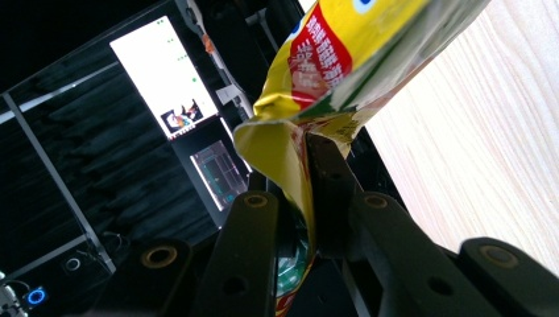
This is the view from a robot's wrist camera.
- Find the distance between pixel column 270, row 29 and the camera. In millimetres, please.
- 1461 millimetres.
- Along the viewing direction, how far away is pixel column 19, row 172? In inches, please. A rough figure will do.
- 91 inches.
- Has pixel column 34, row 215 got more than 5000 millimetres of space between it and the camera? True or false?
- False.
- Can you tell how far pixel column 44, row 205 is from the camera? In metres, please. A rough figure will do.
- 2.30 metres.
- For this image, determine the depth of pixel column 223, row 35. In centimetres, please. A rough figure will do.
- 122 centimetres.
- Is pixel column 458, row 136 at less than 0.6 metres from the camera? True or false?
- True.
